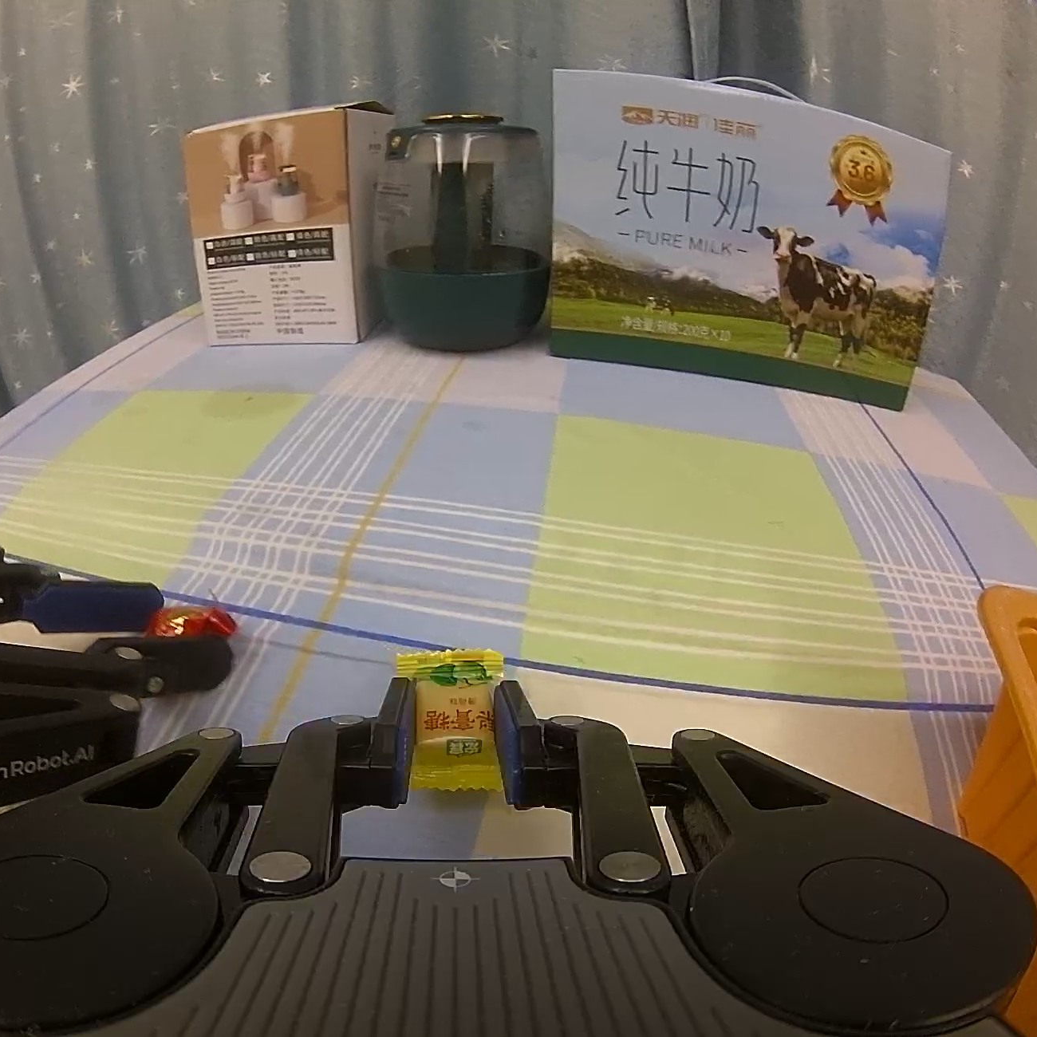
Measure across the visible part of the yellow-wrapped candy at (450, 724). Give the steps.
True size ≈ 3.5 cm
Edges: (450, 650), (450, 792)
Size in the image = 792 - 650 = 142 px
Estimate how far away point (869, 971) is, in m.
0.034
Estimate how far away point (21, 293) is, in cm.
73.8
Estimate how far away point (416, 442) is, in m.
0.304
